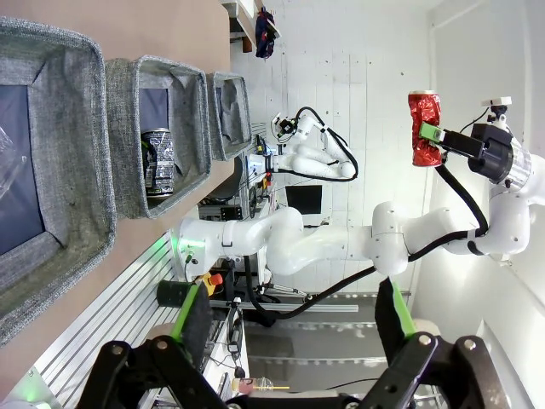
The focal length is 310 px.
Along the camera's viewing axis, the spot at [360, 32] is 3.1 meters out.
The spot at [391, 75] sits 3.2 meters from the camera.
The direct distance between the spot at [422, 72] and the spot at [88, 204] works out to 3.8 meters.
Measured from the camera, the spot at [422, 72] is 3.2 meters away.
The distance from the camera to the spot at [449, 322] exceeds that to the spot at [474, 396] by 2.6 meters.
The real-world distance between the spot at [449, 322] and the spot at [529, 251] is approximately 1.4 meters.
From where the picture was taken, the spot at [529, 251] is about 1.6 meters away.
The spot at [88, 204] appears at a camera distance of 0.3 meters.
